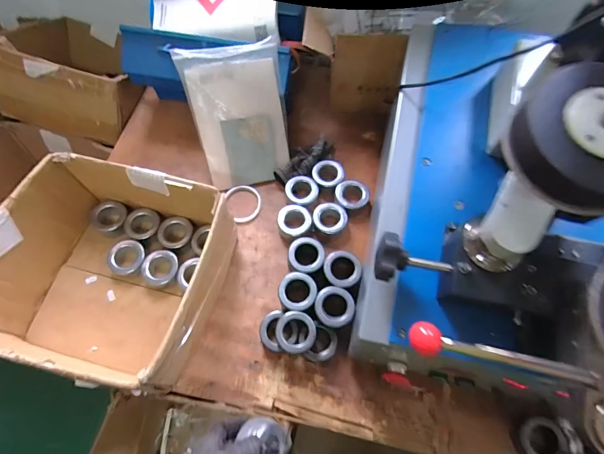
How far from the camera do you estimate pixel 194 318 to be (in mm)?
564

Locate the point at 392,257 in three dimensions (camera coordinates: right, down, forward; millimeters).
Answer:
(112, 38, 448)

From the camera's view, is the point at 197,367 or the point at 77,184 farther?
the point at 77,184

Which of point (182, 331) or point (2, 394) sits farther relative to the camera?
point (2, 394)

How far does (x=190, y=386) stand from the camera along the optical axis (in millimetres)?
638

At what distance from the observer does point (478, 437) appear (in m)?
0.601

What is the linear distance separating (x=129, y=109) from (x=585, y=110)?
0.896 meters

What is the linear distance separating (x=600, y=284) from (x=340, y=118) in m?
0.661

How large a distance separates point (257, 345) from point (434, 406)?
32.5cm

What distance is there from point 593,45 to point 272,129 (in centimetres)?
52.9

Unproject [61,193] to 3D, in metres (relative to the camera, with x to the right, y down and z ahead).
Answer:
(-0.443, -0.061, 0.668)

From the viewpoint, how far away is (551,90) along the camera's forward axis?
329mm

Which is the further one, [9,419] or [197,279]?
[9,419]

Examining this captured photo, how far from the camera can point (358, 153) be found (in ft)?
2.776

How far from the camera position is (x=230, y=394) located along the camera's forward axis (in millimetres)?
635

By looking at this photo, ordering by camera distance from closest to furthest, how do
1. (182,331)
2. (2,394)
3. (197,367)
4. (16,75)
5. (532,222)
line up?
1. (532,222)
2. (182,331)
3. (197,367)
4. (16,75)
5. (2,394)

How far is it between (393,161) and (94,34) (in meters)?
0.968

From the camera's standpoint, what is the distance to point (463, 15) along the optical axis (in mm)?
702

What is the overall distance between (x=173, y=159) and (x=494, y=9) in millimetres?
709

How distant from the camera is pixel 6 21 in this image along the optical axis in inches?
43.38

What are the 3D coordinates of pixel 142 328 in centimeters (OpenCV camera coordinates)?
(-29.7, 18.8, 67.7)

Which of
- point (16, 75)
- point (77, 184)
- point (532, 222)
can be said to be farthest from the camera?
point (16, 75)

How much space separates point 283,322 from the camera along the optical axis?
2.052 ft
